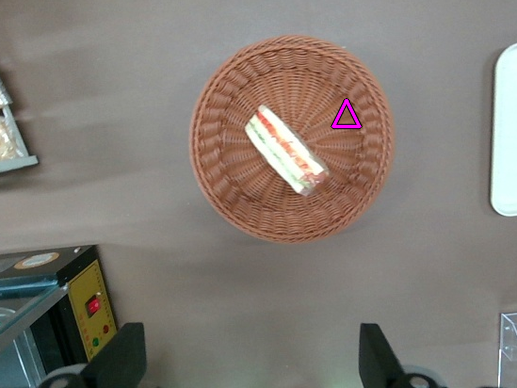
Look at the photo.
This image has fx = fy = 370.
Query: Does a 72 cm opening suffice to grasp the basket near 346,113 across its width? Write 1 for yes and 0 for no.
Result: 1
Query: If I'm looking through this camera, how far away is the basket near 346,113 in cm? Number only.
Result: 54.9
